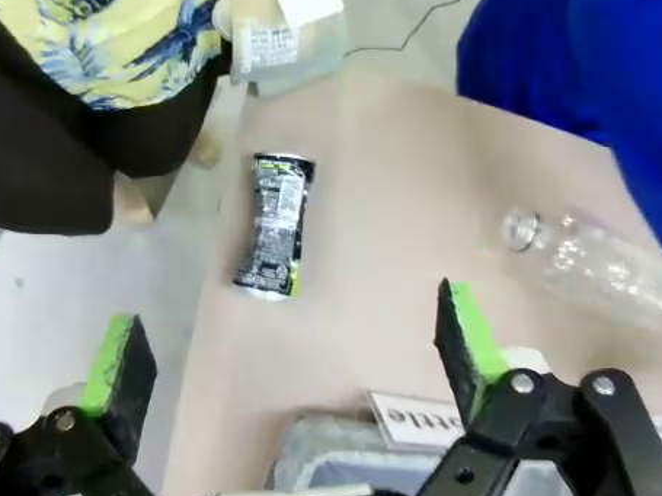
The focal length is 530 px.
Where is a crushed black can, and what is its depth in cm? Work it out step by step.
Location: (269, 272)
Opposite edges: (264, 297), (284, 154)
Size in the image = √((284 − 264)² + (297 − 154)²) = 144 px
True size ≈ 10.7 cm
Distance = focal length × true size / size in the image = 530 × 10.7 / 144 = 39.4 cm
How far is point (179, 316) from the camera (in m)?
1.23
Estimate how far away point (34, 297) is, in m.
1.19
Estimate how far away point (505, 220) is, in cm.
46.6
